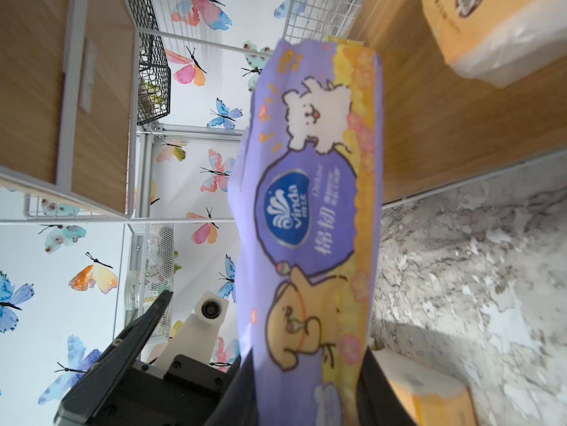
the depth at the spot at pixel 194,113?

About 74.7 centimeters.

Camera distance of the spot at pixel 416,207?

About 18.7 centimeters.

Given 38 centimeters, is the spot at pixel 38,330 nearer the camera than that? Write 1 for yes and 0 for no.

0

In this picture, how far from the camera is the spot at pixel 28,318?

About 65.5 centimeters.

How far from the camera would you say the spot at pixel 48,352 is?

About 64.5 centimeters.

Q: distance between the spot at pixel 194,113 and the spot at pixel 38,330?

About 66.2 centimeters.

